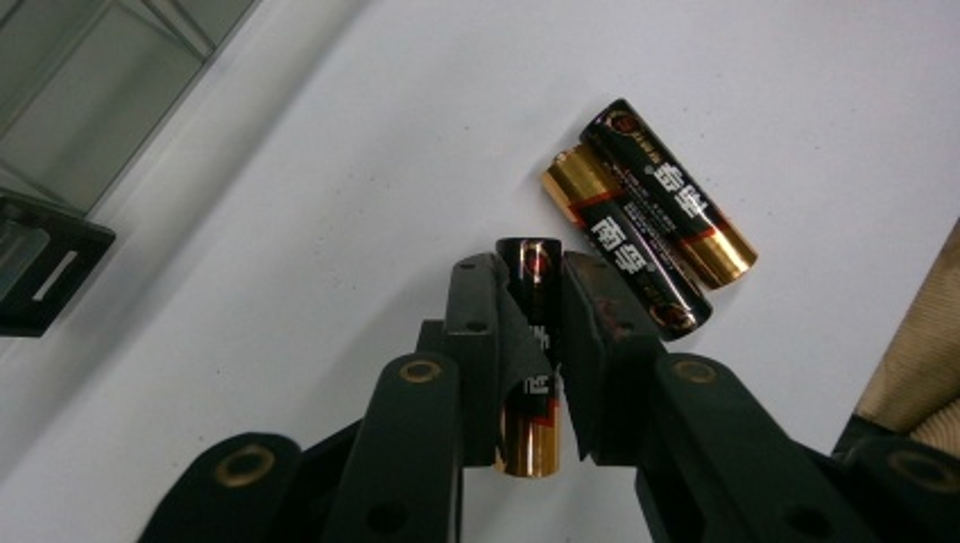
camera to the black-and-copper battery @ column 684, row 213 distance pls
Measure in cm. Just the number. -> 11.0
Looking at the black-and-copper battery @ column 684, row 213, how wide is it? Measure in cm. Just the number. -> 1.2
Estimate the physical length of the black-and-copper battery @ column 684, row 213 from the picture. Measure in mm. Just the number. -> 48
